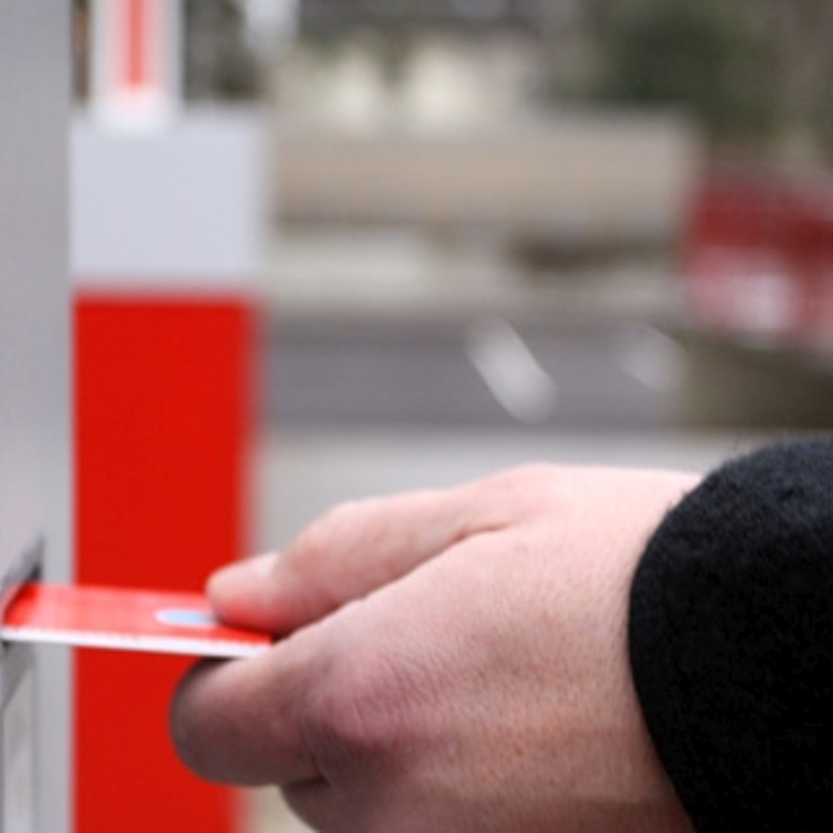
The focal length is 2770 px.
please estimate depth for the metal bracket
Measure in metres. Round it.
0.56 meters.
